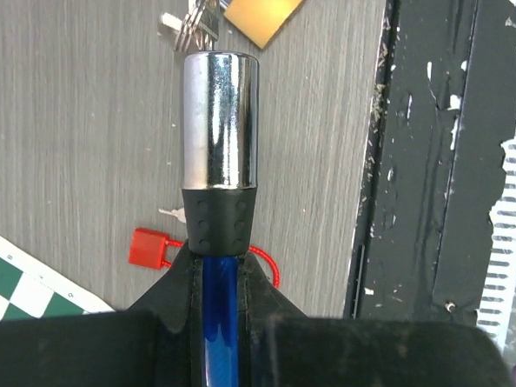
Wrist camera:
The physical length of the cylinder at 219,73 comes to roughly 0.04 m.
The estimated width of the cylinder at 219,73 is 0.02 m.
